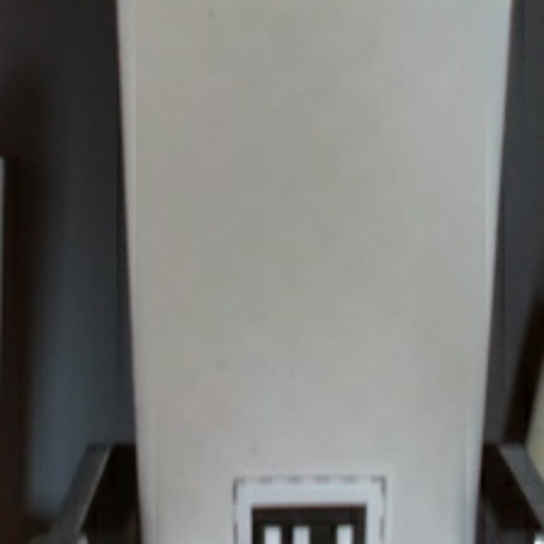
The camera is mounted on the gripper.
<question>please estimate depth for point (91, 336)</question>
<answer>23.3cm</answer>
<question>Point (491, 389) vs point (100, 159), which is nearer the lens?</question>
<answer>point (100, 159)</answer>
<question>What's the as-the-crow-flies distance from point (76, 224) to point (20, 195)?</question>
<answer>3.1cm</answer>
